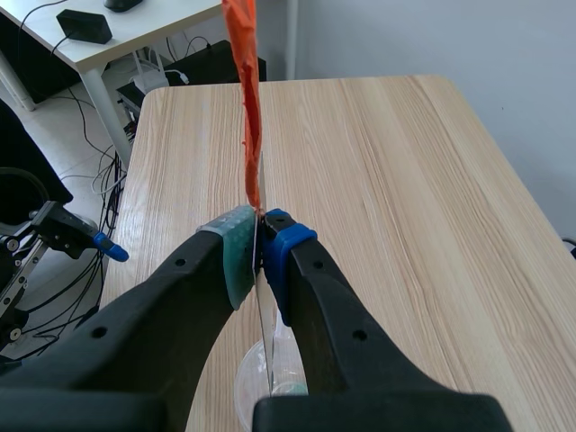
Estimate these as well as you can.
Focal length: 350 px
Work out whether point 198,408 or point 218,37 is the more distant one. point 218,37
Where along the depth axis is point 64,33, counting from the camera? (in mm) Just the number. 771
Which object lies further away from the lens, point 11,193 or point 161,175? point 11,193
